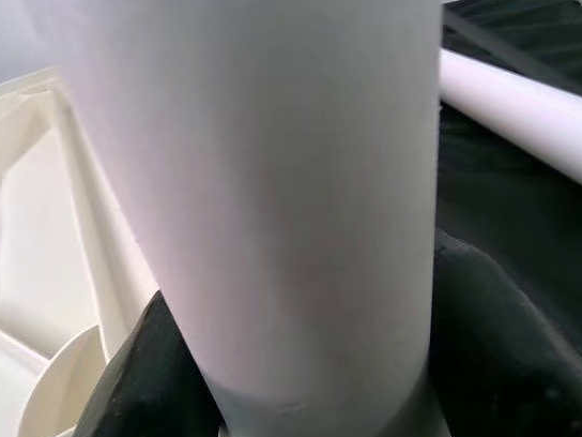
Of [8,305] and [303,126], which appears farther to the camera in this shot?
[8,305]

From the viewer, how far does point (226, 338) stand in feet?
0.176

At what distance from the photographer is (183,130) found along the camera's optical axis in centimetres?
4.8

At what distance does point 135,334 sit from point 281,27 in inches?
1.94

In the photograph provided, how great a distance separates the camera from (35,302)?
7.06 inches

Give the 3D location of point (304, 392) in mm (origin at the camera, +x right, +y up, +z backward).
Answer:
(2, -22, -55)

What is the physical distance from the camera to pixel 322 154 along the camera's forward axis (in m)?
0.049

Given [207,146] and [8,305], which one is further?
[8,305]

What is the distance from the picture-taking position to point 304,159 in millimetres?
49

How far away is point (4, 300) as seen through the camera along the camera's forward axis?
184 millimetres

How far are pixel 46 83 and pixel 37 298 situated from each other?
290 millimetres

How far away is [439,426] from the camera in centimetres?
6.8

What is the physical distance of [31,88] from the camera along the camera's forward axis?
0.392 metres

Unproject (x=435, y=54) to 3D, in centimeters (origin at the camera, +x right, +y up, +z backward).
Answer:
(1.7, 2.0, -5.2)

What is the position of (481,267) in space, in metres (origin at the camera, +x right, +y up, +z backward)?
(0.028, -0.007, -0.064)

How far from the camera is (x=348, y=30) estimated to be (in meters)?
0.044

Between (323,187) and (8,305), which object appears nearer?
(323,187)

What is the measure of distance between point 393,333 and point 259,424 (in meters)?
0.023

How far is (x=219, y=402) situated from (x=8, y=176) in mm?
300
